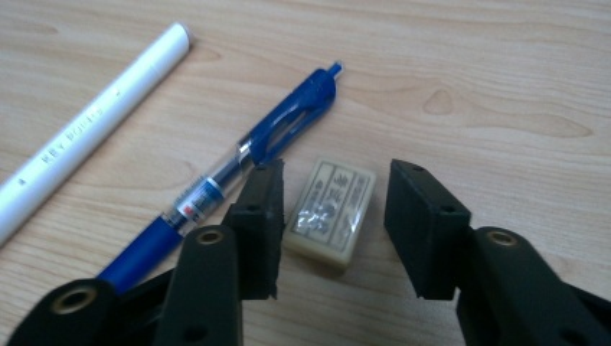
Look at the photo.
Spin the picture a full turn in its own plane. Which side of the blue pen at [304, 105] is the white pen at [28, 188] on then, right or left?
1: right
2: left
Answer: 2
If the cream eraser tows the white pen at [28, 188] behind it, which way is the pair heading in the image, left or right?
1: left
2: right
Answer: 2
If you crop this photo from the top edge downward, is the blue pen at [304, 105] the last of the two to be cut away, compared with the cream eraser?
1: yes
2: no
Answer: 2
